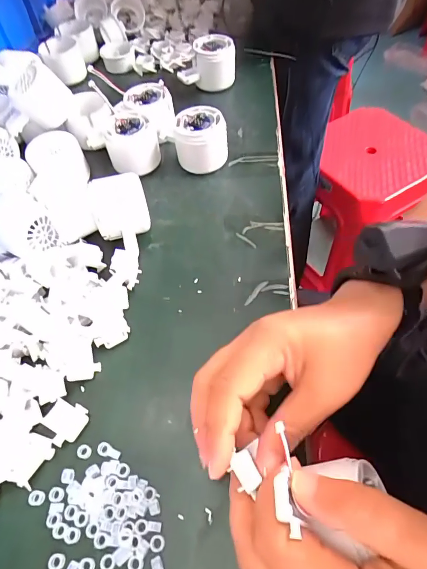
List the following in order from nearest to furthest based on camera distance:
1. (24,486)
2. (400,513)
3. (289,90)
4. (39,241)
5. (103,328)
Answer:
1. (400,513)
2. (24,486)
3. (103,328)
4. (39,241)
5. (289,90)

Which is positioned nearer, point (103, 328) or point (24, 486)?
point (24, 486)

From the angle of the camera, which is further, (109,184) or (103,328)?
(109,184)

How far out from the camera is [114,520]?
0.239 metres

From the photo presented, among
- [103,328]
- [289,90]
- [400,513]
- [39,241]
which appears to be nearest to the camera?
[400,513]

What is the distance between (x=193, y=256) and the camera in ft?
1.177

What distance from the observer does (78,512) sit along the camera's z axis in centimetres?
24.5

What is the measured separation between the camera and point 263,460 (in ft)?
0.684

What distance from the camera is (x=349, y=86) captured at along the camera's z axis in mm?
1620

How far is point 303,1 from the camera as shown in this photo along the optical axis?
576 millimetres

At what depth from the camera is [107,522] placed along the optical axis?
0.239 meters

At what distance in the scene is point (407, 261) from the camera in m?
0.242

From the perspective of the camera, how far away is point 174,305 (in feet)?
1.087

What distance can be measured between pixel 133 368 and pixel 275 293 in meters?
0.138

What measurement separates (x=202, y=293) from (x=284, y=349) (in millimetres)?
137

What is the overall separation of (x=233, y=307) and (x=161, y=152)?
0.237 meters

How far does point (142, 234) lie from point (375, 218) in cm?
66.6

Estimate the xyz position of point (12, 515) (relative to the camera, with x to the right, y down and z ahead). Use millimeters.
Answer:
(-135, 156, 248)

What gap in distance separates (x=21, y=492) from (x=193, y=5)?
77.2 cm

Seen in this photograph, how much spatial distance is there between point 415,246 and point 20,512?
0.318 meters

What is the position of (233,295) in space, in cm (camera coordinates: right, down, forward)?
(1.8, 1.0, 33.3)

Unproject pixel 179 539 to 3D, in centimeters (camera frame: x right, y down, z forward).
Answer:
(-2.1, 16.2, 23.5)
